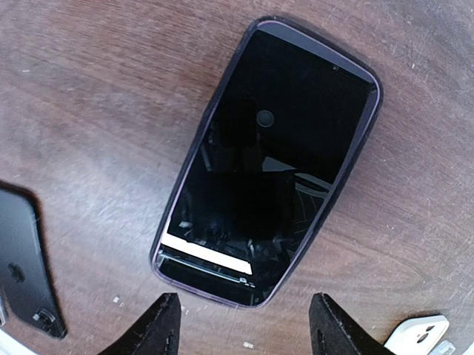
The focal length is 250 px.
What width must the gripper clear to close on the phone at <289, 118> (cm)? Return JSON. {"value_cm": 7.6}
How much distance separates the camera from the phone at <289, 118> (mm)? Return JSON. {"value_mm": 112}
